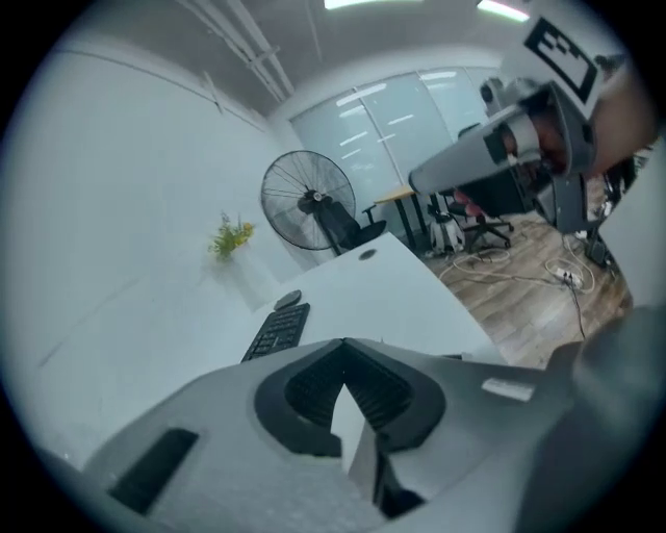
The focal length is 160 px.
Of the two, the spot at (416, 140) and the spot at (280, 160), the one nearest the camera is the spot at (280, 160).
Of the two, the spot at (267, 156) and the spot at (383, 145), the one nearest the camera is the spot at (267, 156).
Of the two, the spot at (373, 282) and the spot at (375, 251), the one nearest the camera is the spot at (373, 282).
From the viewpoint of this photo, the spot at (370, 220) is 2.0 m away.
